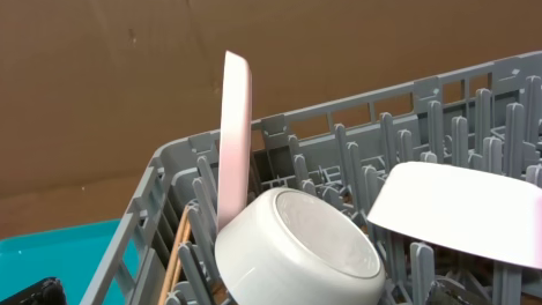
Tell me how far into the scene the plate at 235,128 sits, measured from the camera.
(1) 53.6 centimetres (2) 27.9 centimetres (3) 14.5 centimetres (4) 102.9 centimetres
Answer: 2
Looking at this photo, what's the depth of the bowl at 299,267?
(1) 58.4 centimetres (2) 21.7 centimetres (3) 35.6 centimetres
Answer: 2
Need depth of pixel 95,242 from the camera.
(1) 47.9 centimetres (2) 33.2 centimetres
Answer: 1
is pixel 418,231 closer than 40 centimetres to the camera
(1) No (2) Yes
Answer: 2
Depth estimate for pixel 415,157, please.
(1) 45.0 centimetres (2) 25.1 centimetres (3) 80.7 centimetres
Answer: 1
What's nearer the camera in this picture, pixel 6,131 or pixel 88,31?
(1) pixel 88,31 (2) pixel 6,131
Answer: 1
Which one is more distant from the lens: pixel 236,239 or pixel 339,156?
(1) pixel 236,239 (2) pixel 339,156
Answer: 2
